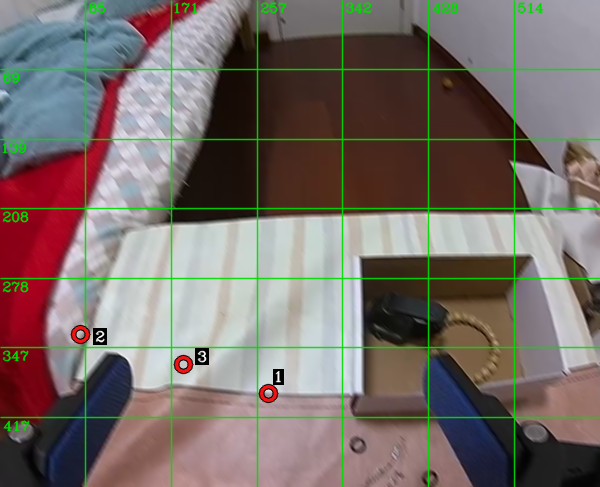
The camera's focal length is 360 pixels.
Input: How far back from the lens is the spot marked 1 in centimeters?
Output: About 30.3 centimetres.
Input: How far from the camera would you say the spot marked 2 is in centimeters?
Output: About 33.8 centimetres.
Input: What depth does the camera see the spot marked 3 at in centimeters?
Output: About 32.2 centimetres.
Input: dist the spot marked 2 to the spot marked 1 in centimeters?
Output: About 22.4 centimetres.
